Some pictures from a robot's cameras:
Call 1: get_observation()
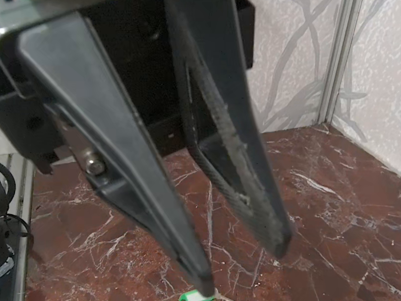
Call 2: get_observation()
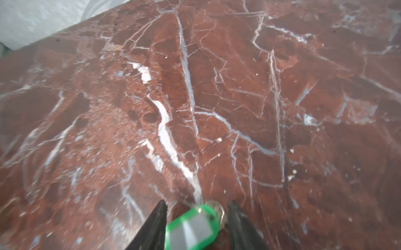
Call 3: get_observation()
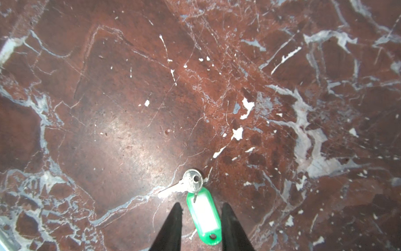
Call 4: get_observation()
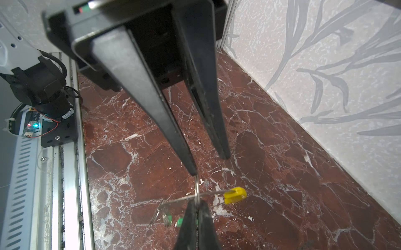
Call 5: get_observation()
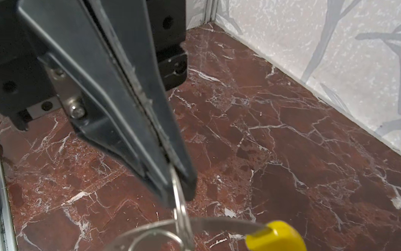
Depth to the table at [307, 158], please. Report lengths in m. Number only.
0.558
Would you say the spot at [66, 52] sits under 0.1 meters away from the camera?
yes
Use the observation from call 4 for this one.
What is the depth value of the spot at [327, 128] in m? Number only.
0.516
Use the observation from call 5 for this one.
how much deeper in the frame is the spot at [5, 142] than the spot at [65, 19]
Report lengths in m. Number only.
0.397
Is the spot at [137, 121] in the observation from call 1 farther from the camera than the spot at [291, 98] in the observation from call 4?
no
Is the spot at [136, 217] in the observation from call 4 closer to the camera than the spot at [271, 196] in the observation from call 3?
no
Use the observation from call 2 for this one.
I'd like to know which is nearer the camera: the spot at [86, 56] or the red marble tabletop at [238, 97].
red marble tabletop at [238, 97]
